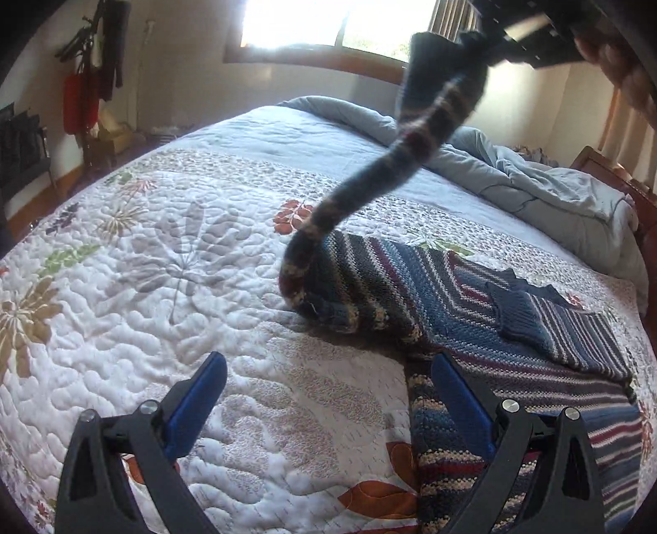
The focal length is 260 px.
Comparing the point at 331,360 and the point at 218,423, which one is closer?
the point at 218,423

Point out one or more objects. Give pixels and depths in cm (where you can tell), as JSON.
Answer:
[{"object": "window", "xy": [329, 22]}, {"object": "floral quilt", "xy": [163, 267], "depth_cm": 20.4}, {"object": "striped knit sweater", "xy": [515, 346], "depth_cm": 20.9}, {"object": "bunched light blue comforter", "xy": [536, 184], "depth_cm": 61.9}]

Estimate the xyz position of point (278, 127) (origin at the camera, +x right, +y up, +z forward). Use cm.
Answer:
(-17.6, 49.6, 79.2)

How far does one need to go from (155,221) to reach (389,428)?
1.068 feet

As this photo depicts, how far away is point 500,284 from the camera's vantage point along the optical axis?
310 mm

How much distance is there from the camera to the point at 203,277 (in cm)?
20.9

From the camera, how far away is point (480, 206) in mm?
665

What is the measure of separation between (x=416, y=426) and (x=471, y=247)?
0.367 m

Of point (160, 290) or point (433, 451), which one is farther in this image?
point (160, 290)

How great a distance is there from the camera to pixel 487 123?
1.402 m

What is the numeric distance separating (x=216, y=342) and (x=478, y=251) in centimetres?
43.9

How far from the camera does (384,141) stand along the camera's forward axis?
0.916 m

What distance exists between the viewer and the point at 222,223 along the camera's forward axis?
284 mm

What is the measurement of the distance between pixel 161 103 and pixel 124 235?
2.225 m

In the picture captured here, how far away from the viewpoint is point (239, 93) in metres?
1.528

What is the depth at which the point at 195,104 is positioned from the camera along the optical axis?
1540mm

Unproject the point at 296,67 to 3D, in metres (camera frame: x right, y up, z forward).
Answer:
(-0.235, 1.465, 1.417)

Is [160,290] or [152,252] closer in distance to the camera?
[160,290]
